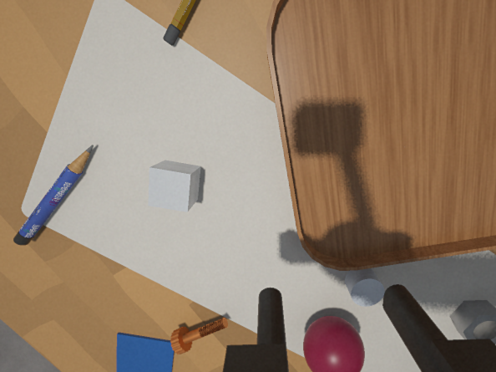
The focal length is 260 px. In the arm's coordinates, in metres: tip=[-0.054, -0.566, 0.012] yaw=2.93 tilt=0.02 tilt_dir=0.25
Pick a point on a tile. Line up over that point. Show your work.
Tile: pixel (144, 358)
Where the gripper would land: (307, 224)
Offset right in the picture ~ -0.178 m
Offset up in the picture ~ -0.161 m
Picture right, in the arm's axes = (cos(yaw), sin(yaw)) = (cos(2.93), sin(2.93)) = (-0.978, 0.210)
Picture up, in the arm's axes = (-sin(yaw), cos(yaw)) = (-0.210, -0.978)
Move = offset right * picture right + offset up * picture up = -0.178 * (-0.978, 0.210) + (-0.161) * (-0.210, -0.978) = (0.208, 0.120) m
Target = tip + move = (-0.054, -0.566) + (0.208, 0.120) = (0.154, -0.446) m
Length of the move = sqrt(0.208**2 + 0.120**2) = 0.240 m
Lined up before moving (within 0.02 m)? 0.240 >= 0.02, so no
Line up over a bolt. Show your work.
Bolt: pixel (186, 337)
Where the gripper would land: (307, 224)
Offset right in the picture ~ -0.120 m
Offset up in the picture ~ -0.117 m
Picture right, in the arm's axes = (cos(yaw), sin(yaw)) = (cos(2.93), sin(2.93)) = (-0.978, 0.210)
Picture up, in the arm's axes = (-sin(yaw), cos(yaw)) = (-0.210, -0.978)
Move = offset right * picture right + offset up * picture up = -0.120 * (-0.978, 0.210) + (-0.117) * (-0.210, -0.978) = (0.142, 0.089) m
Target = tip + move = (-0.054, -0.566) + (0.142, 0.089) = (0.088, -0.477) m
Length of the move = sqrt(0.142**2 + 0.089**2) = 0.168 m
Lined up before moving (within 0.02 m)? 0.168 >= 0.02, so no
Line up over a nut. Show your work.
Nut: pixel (477, 315)
Where the gripper would land: (307, 224)
Offset right in the picture ~ 0.159 m
Offset up in the picture ~ -0.089 m
Picture right, in the arm's axes = (cos(yaw), sin(yaw)) = (cos(2.93), sin(2.93)) = (-0.978, 0.210)
Picture up, in the arm's axes = (-sin(yaw), cos(yaw)) = (-0.210, -0.978)
Move = offset right * picture right + offset up * picture up = 0.159 * (-0.978, 0.210) + (-0.089) * (-0.210, -0.978) = (-0.137, 0.120) m
Target = tip + move = (-0.054, -0.566) + (-0.137, 0.120) = (-0.191, -0.446) m
Length of the move = sqrt((-0.137)**2 + 0.120**2) = 0.182 m
Lined up before moving (within 0.02 m)? 0.182 >= 0.02, so no
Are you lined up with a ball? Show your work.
Ball: pixel (333, 350)
Where the gripper would land: (307, 224)
Offset right in the picture ~ 0.019 m
Offset up in the picture ~ -0.098 m
Picture right, in the arm's axes = (cos(yaw), sin(yaw)) = (cos(2.93), sin(2.93)) = (-0.978, 0.210)
Picture up, in the arm's axes = (-sin(yaw), cos(yaw)) = (-0.210, -0.978)
Move = offset right * picture right + offset up * picture up = 0.019 * (-0.978, 0.210) + (-0.098) * (-0.210, -0.978) = (0.002, 0.100) m
Target = tip + move = (-0.054, -0.566) + (0.002, 0.100) = (-0.052, -0.466) m
Length of the move = sqrt(0.002**2 + 0.100**2) = 0.100 m
Lined up (within 0.02 m)? 0.100 >= 0.02, so no
